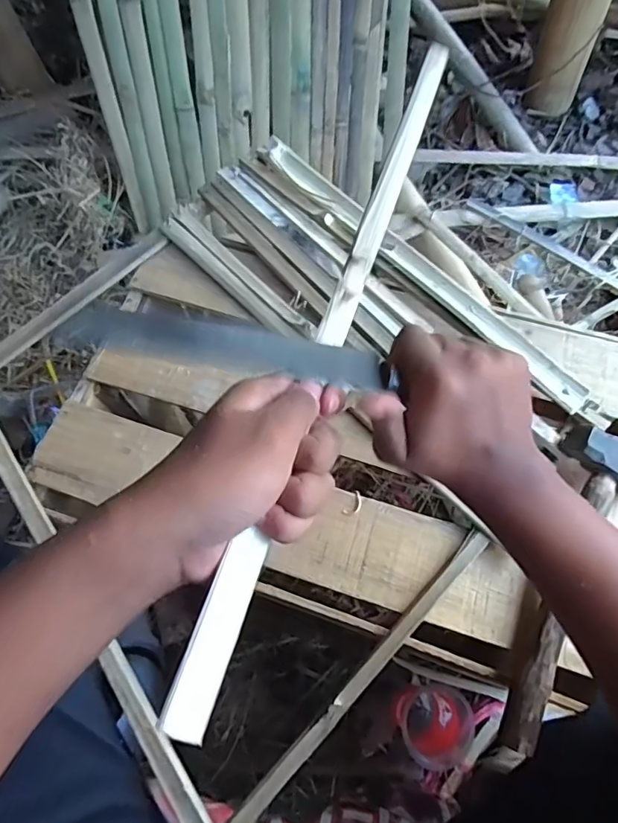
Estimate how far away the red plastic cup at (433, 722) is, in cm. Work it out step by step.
Edges: (433, 683), (433, 771)
Real span: about 11.7 cm
Apparent span = 771 - 683 = 88 px
Focal length: about 510 px
Depth = focal length * real span / apparent span = 510 * 11.7 / 88 = 67.8 cm
